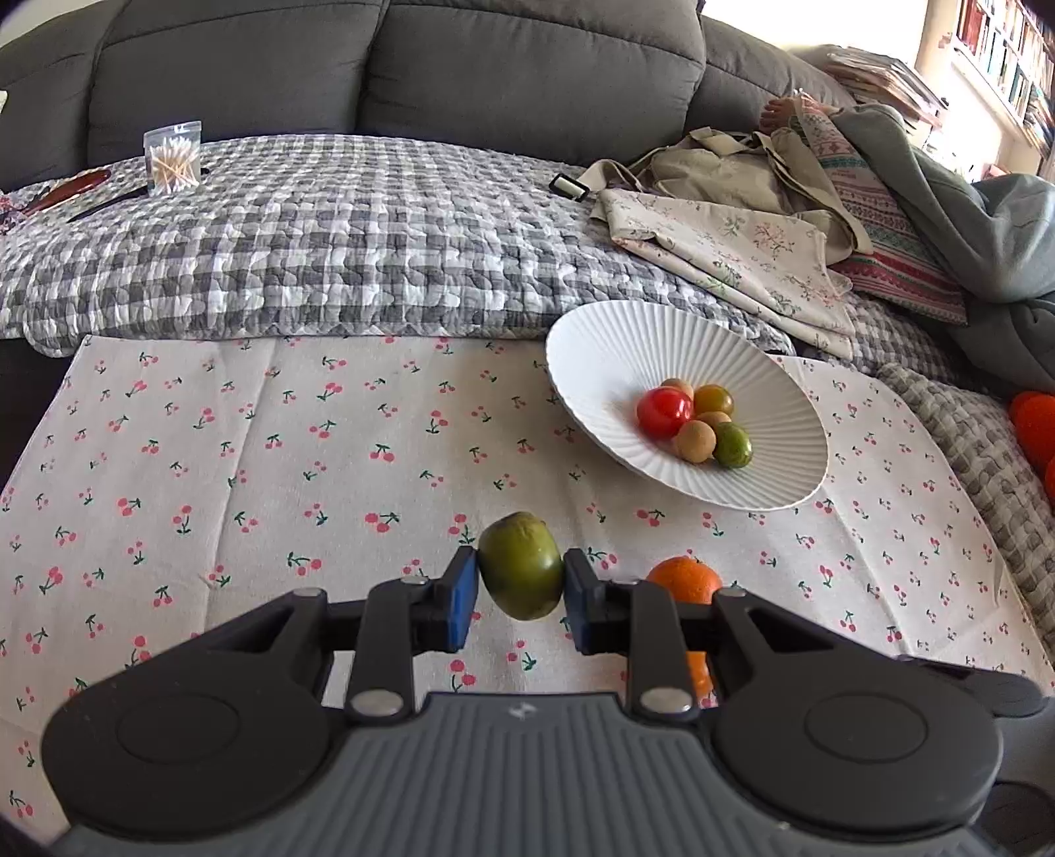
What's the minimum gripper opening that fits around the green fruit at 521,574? 2.5 cm
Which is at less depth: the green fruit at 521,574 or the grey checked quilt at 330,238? the green fruit
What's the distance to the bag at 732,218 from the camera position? 54.9 cm
